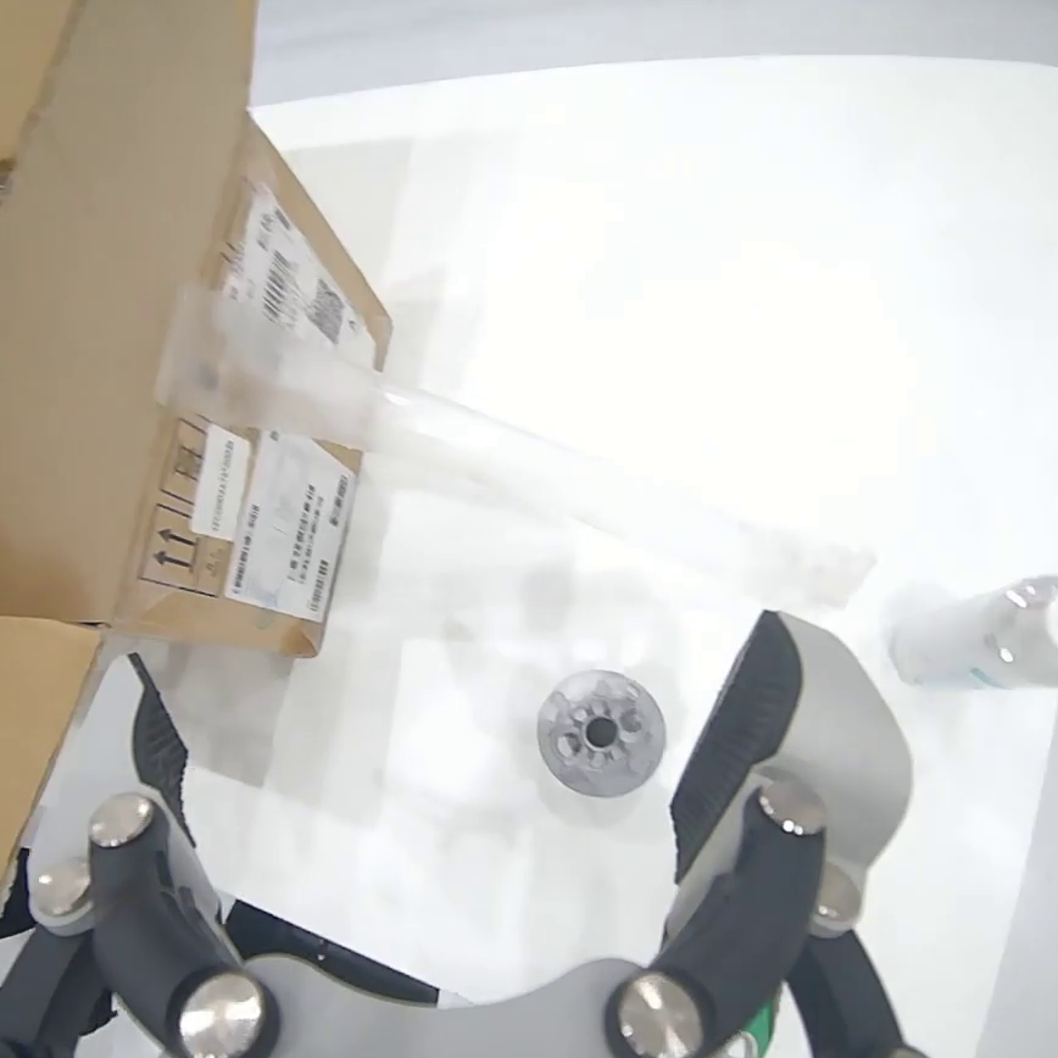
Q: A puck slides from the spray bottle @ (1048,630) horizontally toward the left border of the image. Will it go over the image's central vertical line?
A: yes
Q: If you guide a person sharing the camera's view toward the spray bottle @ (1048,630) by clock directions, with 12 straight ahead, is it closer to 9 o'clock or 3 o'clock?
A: 3 o'clock
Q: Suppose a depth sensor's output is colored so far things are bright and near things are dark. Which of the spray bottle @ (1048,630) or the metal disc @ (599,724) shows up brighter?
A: the metal disc
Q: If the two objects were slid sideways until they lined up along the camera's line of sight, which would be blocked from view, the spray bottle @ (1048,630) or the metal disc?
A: the metal disc
